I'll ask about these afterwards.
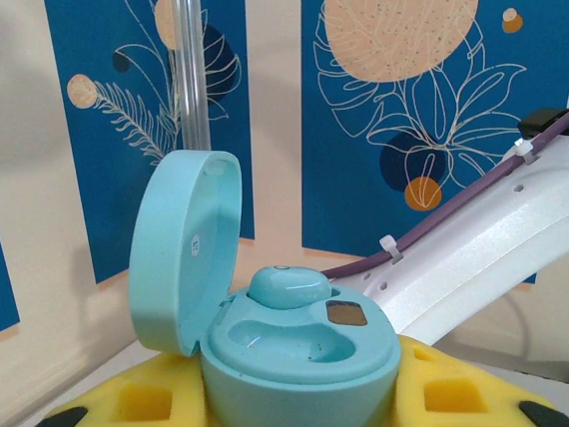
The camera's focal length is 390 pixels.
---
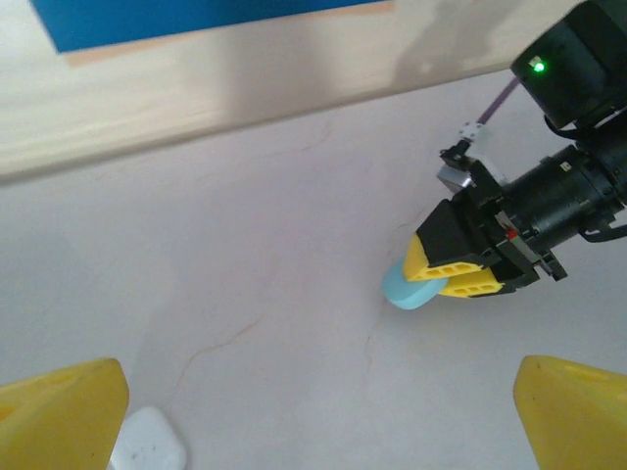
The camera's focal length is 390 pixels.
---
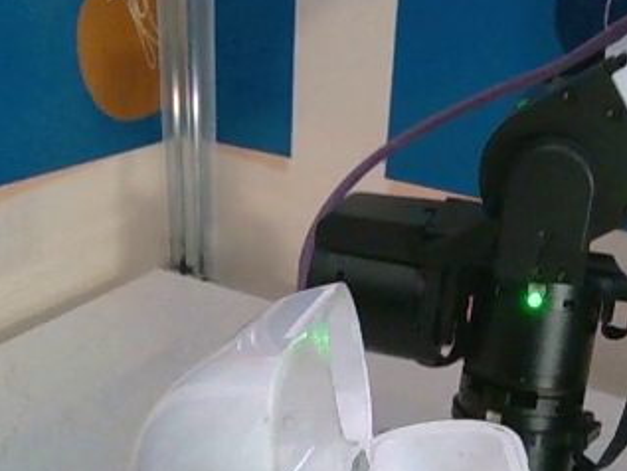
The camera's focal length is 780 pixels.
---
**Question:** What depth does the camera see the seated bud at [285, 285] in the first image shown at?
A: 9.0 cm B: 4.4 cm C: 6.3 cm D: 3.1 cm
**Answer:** A: 9.0 cm

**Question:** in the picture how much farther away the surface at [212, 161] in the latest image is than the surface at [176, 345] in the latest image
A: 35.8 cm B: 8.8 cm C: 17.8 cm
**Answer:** C: 17.8 cm

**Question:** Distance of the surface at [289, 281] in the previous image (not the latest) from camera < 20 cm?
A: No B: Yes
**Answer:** A: No

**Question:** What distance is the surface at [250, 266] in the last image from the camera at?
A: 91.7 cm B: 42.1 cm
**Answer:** A: 91.7 cm

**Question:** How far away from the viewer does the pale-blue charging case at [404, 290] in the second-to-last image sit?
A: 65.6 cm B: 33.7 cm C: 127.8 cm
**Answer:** B: 33.7 cm

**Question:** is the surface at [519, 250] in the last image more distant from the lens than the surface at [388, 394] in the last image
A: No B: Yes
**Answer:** A: No

